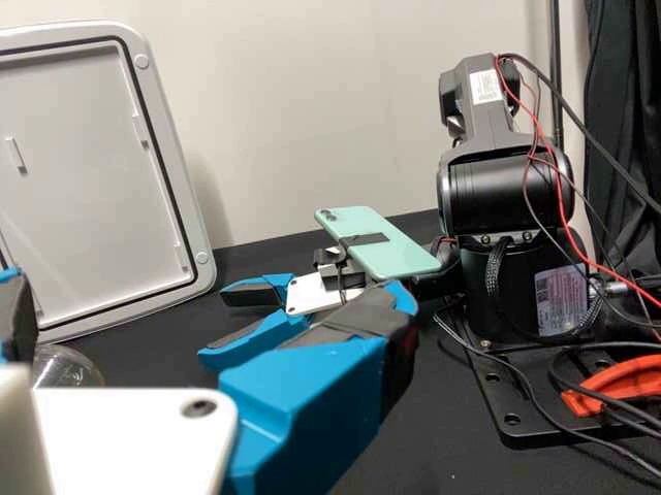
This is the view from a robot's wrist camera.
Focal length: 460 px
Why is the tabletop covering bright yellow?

It is black, not yellow.

camera to the spot at 93,174 distance pls

~56.3 cm

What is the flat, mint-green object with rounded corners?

It is a smartphone.

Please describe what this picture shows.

The picture shows a blue and black gripper with a mint-green phone mounted on it, beside a black robotic arm base with red and black cables, on a black surface with a grey lid-like panel leaning against a pale wall.

